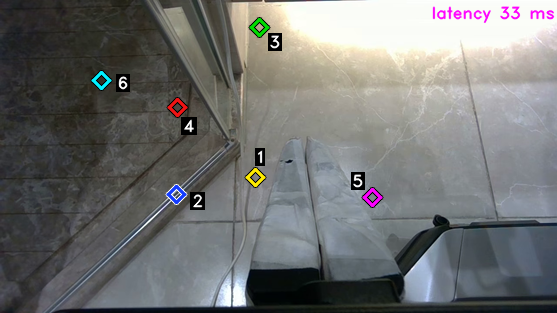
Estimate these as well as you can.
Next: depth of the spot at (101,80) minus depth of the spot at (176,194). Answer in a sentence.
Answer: The extra depth of the spot at (101,80) over the spot at (176,194) is 3.5 inches.
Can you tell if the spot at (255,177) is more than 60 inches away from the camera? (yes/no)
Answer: No.
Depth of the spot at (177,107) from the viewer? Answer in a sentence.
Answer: The camera is separated from the spot at (177,107) by 25.4 inches.
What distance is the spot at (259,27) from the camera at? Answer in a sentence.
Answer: The range from the camera to the spot at (259,27) is 28.2 inches.
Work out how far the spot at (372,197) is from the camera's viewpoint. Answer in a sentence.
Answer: The image puts the spot at (372,197) at a depth of 22.8 inches.
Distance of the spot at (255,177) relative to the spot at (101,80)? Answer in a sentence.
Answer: The spot at (101,80) and the spot at (255,177) are 17.0 inches apart.
